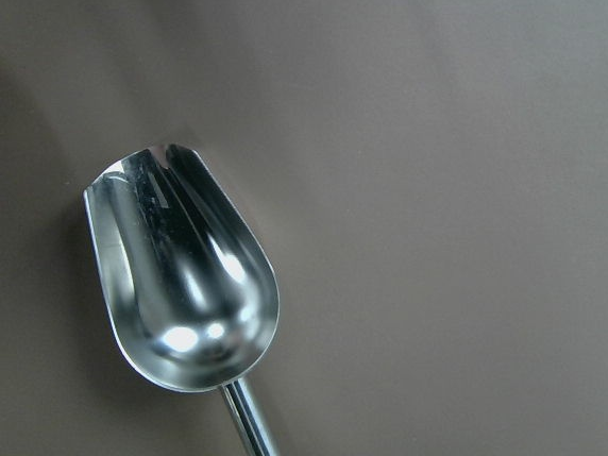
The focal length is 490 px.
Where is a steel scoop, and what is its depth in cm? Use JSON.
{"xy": [187, 277], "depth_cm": 29.7}
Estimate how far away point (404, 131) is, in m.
0.334
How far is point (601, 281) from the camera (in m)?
0.375
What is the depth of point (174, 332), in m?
0.293
